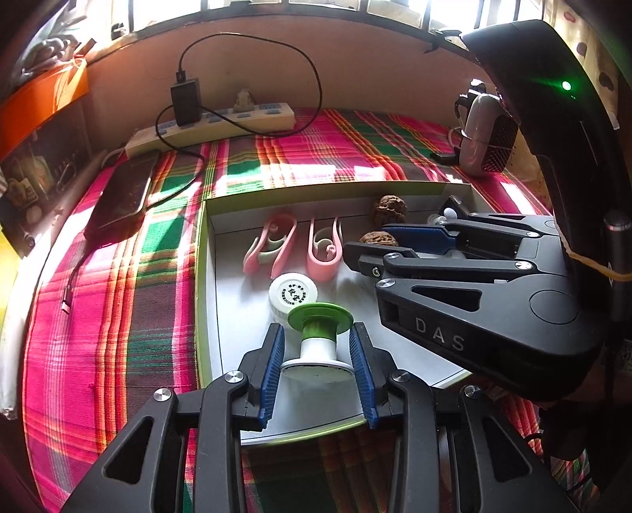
| the dark phone depth (from camera) | 171 mm |
| the green round flange maximum length | 31 mm |
| the green round flange observed depth | 112 mm |
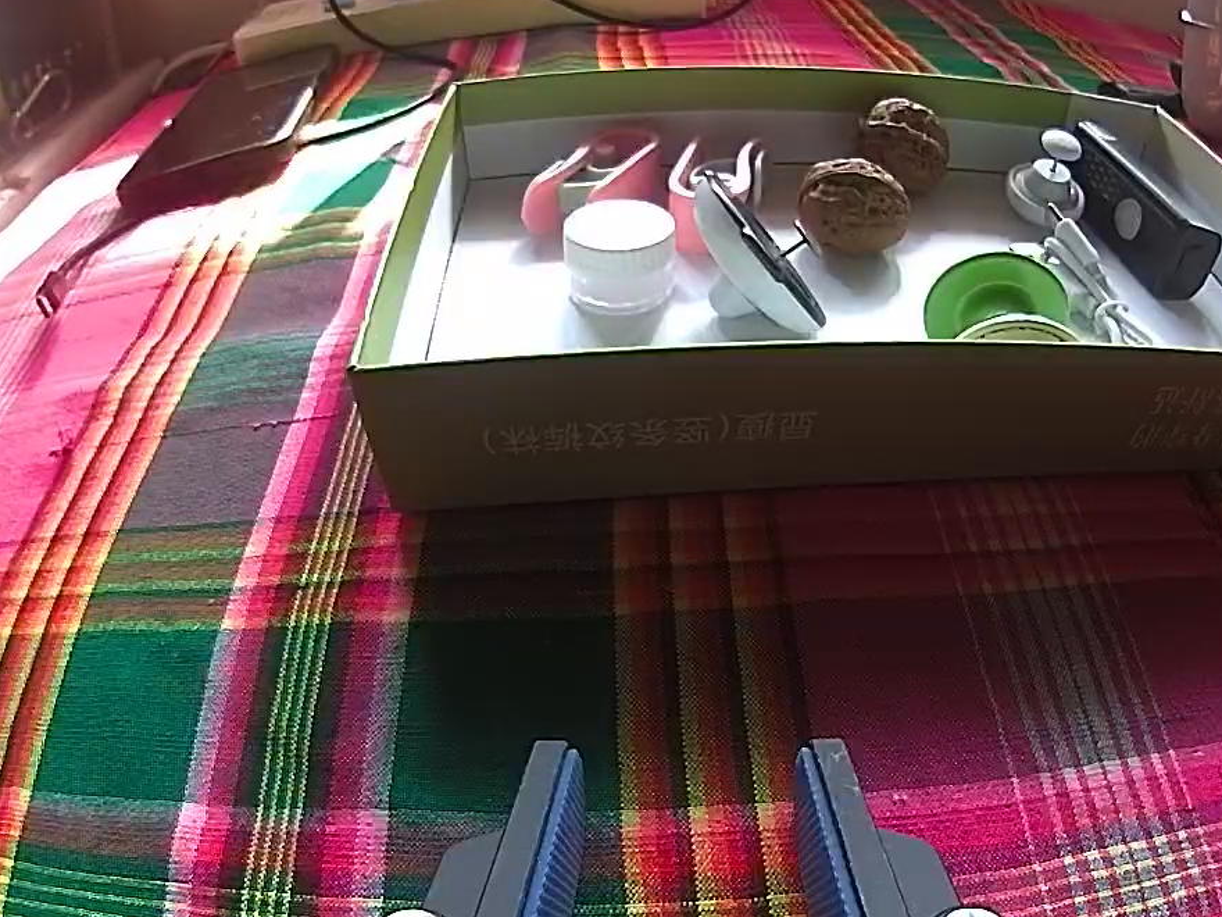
| the white cap at 620,243 depth (from camera) | 188 mm |
| the dark phone at 227,142 observed depth | 264 mm |
